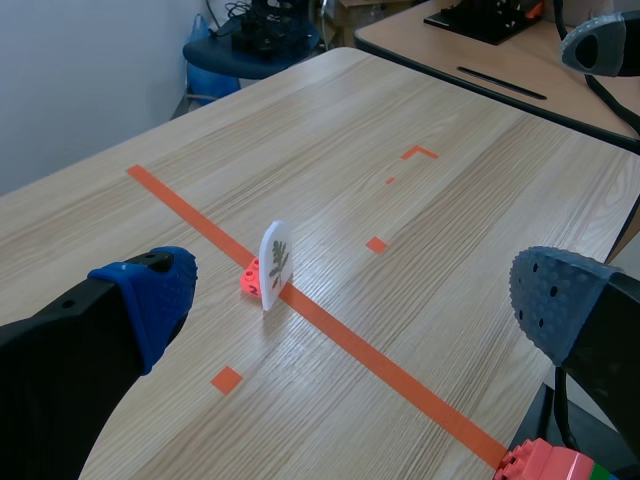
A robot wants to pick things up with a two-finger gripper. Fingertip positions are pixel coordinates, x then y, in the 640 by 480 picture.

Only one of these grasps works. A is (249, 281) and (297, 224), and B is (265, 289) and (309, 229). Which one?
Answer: A

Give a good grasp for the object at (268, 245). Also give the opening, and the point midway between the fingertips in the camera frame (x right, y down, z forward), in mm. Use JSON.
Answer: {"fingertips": [[242, 252], [307, 250]], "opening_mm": 58, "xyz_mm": [-44, 3, 354]}

